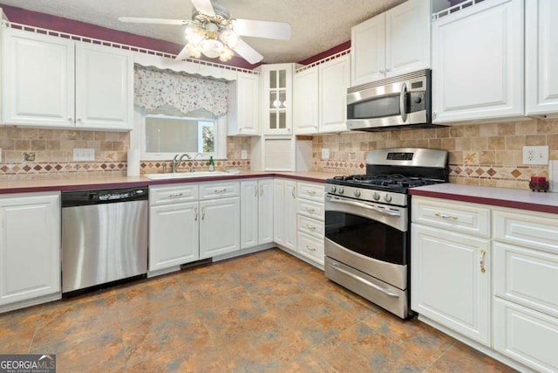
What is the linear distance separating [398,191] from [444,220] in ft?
1.04

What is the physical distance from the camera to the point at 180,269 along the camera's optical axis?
2.89m

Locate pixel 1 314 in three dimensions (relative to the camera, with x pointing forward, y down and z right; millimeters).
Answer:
(2082, 896, -1955)

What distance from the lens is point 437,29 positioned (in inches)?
82.8

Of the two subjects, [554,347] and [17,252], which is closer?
[554,347]

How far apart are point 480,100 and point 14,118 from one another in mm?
3356

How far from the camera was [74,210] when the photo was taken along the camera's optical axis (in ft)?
7.40

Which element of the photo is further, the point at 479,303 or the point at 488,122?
the point at 488,122

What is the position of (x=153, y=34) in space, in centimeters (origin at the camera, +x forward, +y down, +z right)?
(306, -157, -129)

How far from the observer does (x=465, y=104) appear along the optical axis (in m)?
1.99

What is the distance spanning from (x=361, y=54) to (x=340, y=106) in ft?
1.71

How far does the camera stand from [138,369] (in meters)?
1.55

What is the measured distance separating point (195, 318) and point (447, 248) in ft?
5.58

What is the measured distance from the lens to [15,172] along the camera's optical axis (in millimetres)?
2523

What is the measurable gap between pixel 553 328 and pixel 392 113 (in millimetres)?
1615

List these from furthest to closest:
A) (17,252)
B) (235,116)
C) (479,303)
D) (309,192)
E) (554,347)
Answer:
(235,116), (309,192), (17,252), (479,303), (554,347)

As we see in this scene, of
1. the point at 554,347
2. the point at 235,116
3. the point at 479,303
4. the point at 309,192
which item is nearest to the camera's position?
the point at 554,347

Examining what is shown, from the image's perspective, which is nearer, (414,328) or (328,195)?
(414,328)

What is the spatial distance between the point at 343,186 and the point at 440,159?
0.79 m

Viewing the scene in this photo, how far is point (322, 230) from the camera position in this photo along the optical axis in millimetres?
2799

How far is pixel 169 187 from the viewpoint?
8.82 ft

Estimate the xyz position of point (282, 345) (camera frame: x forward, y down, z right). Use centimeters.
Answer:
(176, 94, 2)

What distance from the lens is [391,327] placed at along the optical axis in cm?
195
